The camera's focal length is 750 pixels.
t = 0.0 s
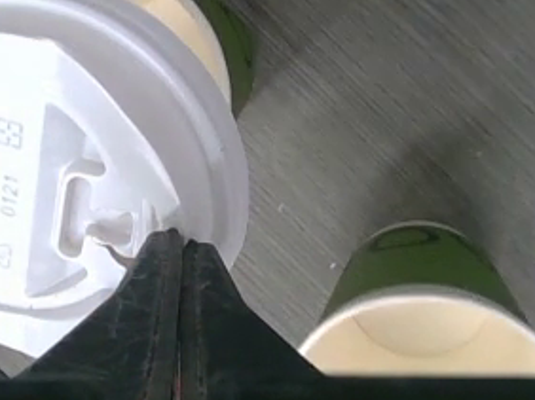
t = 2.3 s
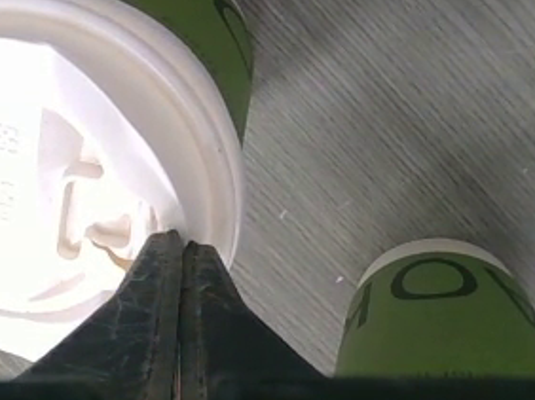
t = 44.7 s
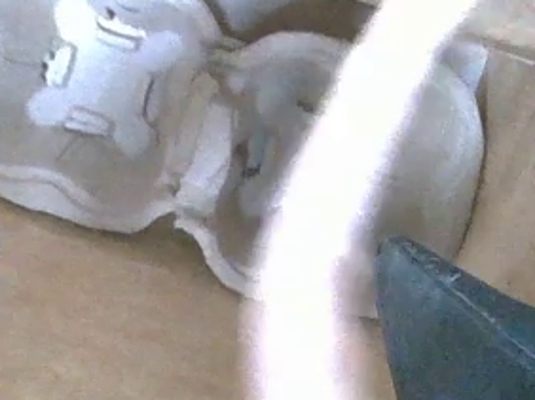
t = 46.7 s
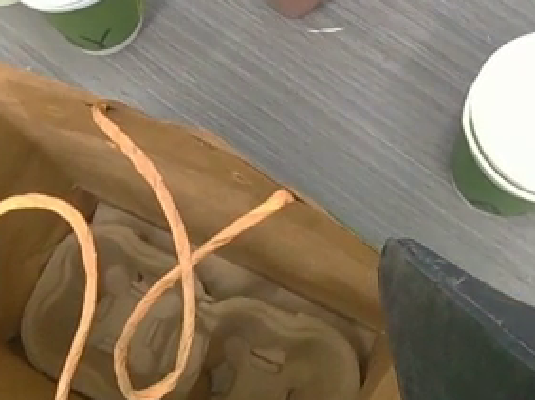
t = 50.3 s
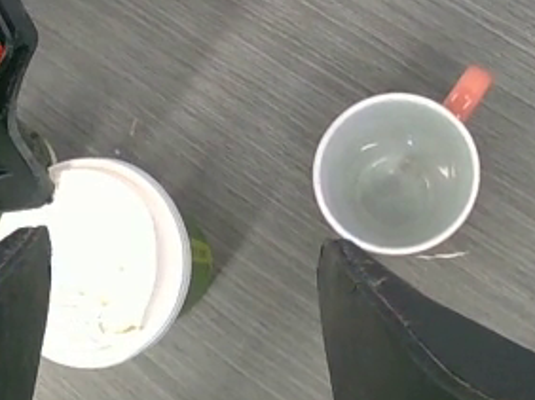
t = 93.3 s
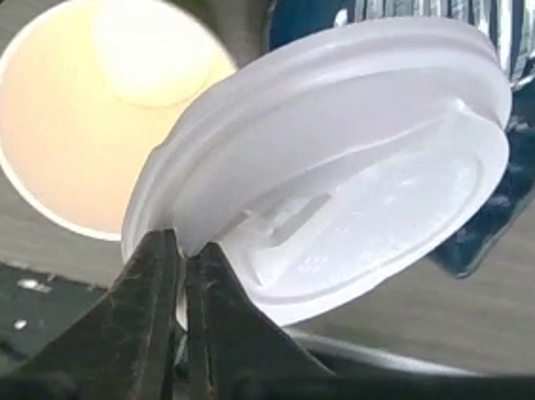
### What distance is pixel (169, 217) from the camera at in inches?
5.7 inches

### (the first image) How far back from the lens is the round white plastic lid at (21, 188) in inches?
5.9 inches

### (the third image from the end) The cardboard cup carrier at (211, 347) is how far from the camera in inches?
19.0 inches

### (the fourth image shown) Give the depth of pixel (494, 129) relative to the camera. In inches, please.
15.3 inches

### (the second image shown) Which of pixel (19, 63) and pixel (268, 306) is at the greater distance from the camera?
Pixel (268, 306)

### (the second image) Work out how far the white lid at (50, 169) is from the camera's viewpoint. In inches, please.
5.8 inches

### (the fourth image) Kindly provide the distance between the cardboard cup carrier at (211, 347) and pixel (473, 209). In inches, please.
7.7 inches

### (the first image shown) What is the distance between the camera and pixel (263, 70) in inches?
12.4 inches

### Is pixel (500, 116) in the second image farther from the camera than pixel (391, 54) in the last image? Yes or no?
Yes

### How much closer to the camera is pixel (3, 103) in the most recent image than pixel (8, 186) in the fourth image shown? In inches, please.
4.8 inches

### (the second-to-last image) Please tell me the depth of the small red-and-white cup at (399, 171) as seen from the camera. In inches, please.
15.8 inches

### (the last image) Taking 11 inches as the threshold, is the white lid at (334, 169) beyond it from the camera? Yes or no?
No

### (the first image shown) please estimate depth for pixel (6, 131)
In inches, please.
5.7 inches

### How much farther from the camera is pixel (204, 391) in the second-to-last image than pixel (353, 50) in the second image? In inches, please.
6.4 inches

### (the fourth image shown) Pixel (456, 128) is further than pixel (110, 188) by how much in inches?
4.4 inches

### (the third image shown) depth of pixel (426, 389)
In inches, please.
4.9 inches

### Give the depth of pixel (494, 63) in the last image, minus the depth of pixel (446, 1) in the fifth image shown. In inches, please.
-10.0 inches

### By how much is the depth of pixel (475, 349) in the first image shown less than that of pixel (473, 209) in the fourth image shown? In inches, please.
11.4 inches

